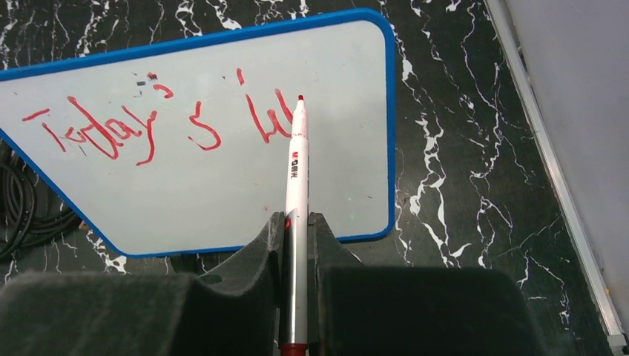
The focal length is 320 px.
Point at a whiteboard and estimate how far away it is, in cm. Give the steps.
Position in the image: (132, 125)
Endpoints: (18, 152), (394, 121)
Size in the image = √((394 − 18)² + (152 − 121)²) = 377 px
Actual size ≈ 29.8 cm
Distance = focal length × actual size / size in the image = 320 × 29.8 / 377 = 25.3 cm
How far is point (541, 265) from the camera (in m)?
0.317
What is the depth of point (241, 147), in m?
0.251
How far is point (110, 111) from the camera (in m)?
0.231
